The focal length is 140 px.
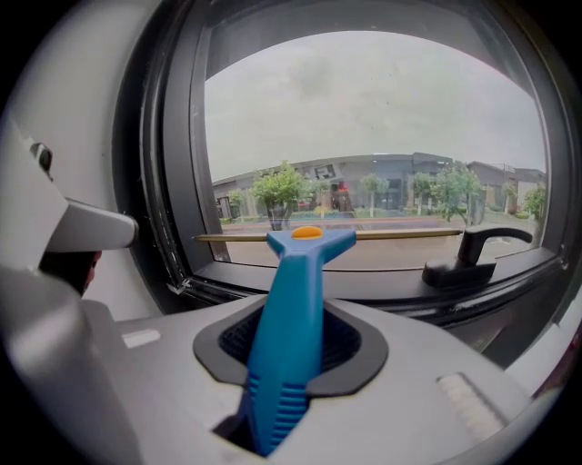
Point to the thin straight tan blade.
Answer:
[364, 235]

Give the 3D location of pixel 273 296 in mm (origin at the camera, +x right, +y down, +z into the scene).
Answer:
(-12, 38, 74)

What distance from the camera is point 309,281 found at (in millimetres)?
74

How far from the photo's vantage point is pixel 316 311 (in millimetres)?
64

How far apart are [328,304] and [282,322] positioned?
28 mm

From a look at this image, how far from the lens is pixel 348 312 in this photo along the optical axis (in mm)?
63

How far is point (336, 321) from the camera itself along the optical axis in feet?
0.208

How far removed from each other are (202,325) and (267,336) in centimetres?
3.2

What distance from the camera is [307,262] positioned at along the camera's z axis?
3.31 inches

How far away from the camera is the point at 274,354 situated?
0.051 metres

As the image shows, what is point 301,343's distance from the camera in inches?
2.06

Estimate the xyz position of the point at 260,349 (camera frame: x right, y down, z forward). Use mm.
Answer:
(-17, 59, 54)

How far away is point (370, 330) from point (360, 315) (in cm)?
1.2

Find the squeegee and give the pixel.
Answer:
(293,328)

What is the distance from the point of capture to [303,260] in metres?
0.086
